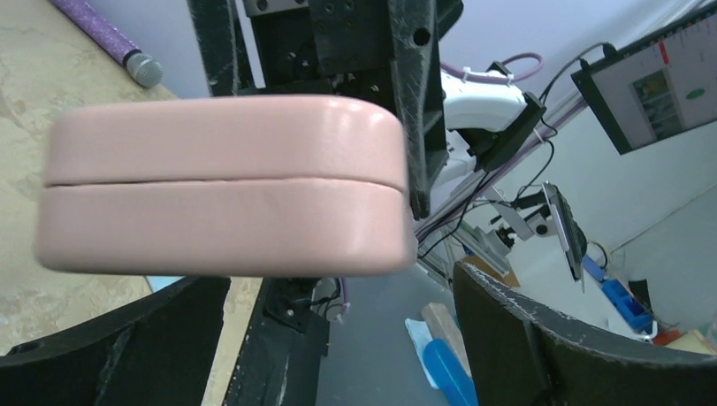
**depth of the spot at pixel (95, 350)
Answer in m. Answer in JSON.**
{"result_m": 0.072}

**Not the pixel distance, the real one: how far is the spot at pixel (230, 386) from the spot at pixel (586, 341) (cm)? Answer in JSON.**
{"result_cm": 42.3}

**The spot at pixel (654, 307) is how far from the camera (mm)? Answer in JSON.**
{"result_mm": 2395}

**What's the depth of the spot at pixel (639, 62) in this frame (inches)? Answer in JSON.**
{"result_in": 24.2}

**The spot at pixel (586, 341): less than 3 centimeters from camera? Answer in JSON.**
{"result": false}

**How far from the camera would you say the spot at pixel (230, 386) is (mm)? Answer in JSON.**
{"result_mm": 411}

